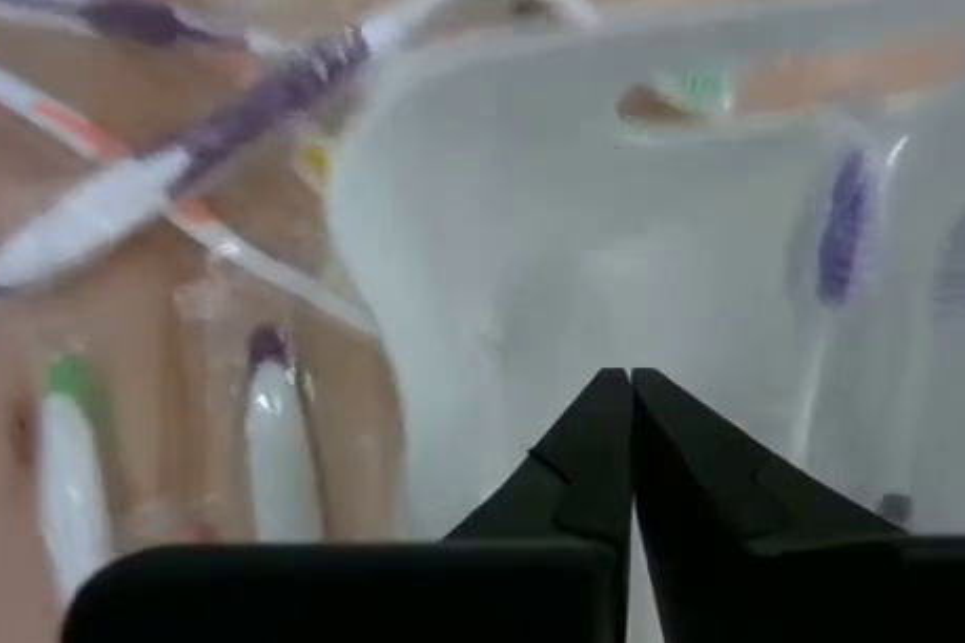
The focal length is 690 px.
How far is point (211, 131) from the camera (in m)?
0.160
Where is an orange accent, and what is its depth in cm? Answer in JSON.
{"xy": [106, 148], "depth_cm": 17.8}
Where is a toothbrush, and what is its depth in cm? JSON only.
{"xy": [282, 480], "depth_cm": 15.3}
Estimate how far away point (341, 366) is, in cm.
15.9
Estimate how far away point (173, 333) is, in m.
0.167
